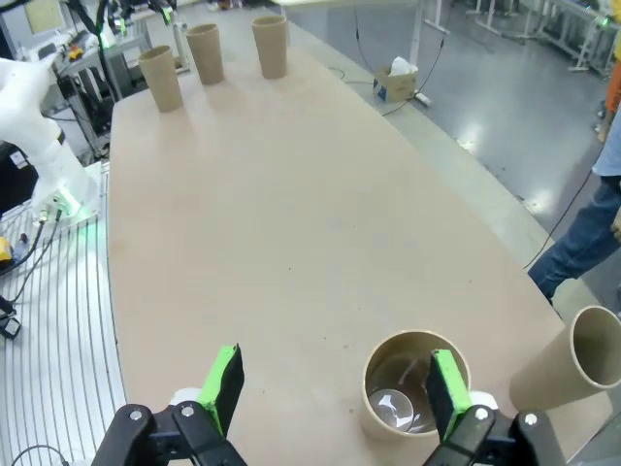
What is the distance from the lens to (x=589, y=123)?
2175 mm

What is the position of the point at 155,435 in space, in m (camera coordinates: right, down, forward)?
(-0.044, 0.055, 0.084)

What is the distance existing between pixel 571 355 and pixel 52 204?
104.2 cm

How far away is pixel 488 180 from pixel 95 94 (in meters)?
2.764

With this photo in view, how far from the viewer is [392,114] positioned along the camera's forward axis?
85.19 inches

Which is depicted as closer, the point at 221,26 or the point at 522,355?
the point at 522,355

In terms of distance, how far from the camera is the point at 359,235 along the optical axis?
0.523m

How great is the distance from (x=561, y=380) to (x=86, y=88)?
2824 millimetres

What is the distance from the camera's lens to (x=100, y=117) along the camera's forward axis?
6.953 feet

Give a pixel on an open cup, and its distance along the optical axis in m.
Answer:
(403, 389), 0.368 m

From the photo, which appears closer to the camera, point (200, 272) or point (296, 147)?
point (200, 272)

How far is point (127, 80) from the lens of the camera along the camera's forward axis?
2.104 m

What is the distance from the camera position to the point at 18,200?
167.5 centimetres

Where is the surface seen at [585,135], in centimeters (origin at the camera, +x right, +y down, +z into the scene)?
(226.3, -91.2, 207.0)

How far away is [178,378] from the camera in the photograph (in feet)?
1.332

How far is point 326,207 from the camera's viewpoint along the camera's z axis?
560 millimetres

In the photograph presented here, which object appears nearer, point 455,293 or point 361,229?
point 455,293

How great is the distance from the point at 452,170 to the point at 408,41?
2.119m
